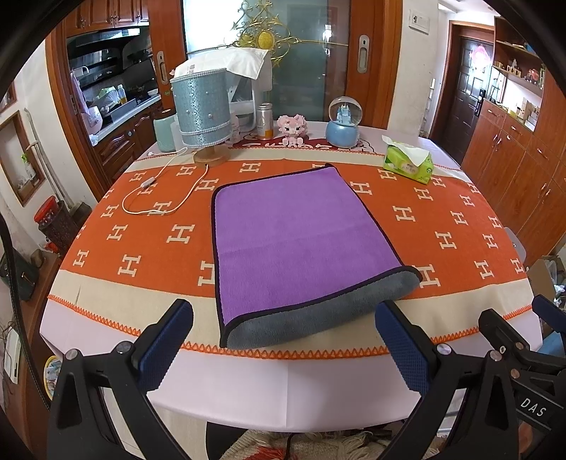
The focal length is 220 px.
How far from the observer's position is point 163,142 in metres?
0.566

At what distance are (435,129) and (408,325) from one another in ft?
12.055

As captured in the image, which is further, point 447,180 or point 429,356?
point 447,180

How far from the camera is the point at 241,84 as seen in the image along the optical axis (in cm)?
53.8

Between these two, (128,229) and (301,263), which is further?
(128,229)

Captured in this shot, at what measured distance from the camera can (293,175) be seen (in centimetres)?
47.1

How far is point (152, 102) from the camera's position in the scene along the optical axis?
4.699 feet

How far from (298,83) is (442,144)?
3.107 meters

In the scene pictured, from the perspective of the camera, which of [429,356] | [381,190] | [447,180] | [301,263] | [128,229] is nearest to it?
[429,356]

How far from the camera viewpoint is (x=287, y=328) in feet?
0.806

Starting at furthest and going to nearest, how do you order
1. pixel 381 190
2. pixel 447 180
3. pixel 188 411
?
pixel 447 180 → pixel 381 190 → pixel 188 411

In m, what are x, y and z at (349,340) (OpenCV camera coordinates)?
(0.087, 0.130, 0.251)

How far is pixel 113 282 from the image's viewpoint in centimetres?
29.9

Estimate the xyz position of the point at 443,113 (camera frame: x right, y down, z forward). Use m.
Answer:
(2.393, -1.870, 2.137)

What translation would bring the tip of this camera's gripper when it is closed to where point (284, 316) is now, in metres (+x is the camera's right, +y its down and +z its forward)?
(0.004, 0.059, 0.124)

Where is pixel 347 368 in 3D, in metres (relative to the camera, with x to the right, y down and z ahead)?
(0.081, 0.159, 0.227)

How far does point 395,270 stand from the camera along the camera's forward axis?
0.947 feet

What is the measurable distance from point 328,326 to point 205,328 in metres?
0.162

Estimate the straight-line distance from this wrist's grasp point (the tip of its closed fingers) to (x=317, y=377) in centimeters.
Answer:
16.5

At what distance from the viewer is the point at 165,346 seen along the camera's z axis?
0.255 ft

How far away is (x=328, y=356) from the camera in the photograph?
239 mm

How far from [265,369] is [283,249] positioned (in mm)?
182

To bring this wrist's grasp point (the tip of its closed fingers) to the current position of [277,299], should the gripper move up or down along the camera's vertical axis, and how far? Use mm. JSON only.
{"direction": "down", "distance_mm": 46}

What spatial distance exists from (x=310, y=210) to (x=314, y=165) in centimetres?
17.2

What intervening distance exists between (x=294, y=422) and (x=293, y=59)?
963 millimetres

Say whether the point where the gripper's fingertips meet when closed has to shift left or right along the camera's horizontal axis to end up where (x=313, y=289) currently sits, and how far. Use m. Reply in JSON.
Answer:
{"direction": "right", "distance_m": 0.045}

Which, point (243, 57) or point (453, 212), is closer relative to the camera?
point (453, 212)
